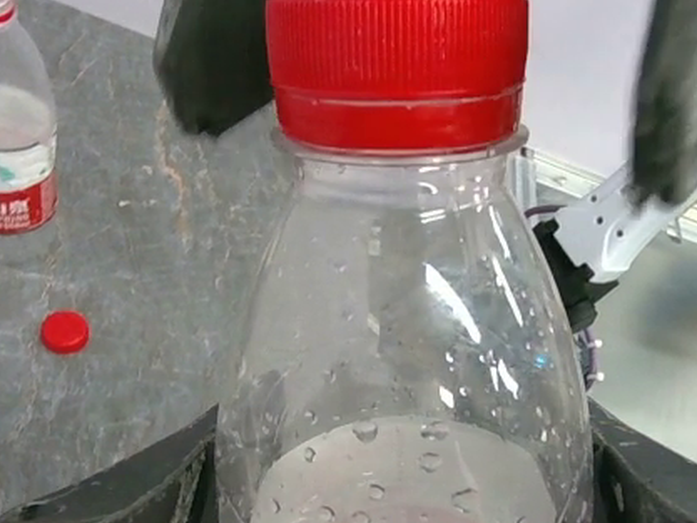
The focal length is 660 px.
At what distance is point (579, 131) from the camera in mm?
804

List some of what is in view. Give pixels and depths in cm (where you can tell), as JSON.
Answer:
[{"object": "clear bottle", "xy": [403, 451]}, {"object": "loose red cap", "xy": [66, 333], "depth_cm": 49.4}]

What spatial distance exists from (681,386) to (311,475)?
2.289 ft

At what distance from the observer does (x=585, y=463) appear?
0.090 metres

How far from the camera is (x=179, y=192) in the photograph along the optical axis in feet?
2.037

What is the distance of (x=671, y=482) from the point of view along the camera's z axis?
0.079m

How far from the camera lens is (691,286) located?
776 millimetres

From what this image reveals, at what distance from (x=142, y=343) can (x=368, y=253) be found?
473 mm

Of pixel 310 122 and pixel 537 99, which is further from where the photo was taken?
pixel 537 99

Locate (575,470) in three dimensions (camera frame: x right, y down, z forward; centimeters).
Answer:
(3.1, 2.9, 8.6)

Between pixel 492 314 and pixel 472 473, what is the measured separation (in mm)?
20

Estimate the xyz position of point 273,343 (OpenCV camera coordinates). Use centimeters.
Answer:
(-1.0, 1.1, 8.5)

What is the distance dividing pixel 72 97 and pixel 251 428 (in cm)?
63.9

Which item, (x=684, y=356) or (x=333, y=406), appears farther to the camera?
(x=684, y=356)

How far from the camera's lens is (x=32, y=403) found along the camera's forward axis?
0.467m

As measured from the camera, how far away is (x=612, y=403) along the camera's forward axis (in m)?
0.623

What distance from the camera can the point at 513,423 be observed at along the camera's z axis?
0.080m

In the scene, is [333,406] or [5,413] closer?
[333,406]
